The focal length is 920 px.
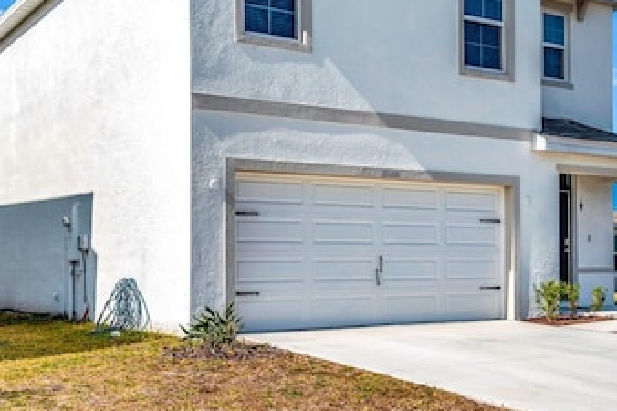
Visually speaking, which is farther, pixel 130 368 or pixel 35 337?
pixel 35 337

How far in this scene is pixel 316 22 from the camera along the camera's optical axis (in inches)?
557

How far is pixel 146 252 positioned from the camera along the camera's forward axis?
46.6 ft

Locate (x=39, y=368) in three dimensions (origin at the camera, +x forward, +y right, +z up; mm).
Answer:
(11092, -3137, -1891)

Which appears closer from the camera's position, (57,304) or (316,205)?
(316,205)

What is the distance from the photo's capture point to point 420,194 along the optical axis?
608 inches

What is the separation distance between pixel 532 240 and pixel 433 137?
2.81 meters

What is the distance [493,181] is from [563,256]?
2989 millimetres

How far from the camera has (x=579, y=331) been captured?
47.2 ft

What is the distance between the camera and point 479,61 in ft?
53.2

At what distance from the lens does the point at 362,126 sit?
14.6 metres

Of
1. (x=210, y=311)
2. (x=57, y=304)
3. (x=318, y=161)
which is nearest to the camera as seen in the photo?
(x=210, y=311)

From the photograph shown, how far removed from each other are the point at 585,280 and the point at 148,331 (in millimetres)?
8824

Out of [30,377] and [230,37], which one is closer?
[30,377]

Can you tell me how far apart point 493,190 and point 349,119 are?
3.41 metres

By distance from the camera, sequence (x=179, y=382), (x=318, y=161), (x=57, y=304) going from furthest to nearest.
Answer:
(x=57, y=304)
(x=318, y=161)
(x=179, y=382)

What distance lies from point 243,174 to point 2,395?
5.41 m

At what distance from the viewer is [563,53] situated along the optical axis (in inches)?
743

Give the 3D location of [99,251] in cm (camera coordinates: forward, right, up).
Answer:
(1597, -355, -77)

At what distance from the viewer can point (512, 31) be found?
53.7 feet

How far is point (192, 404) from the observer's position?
868 centimetres

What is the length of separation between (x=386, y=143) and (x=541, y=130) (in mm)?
3602

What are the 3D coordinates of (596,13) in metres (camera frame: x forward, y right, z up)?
(19.25, 6.22, 4.14)
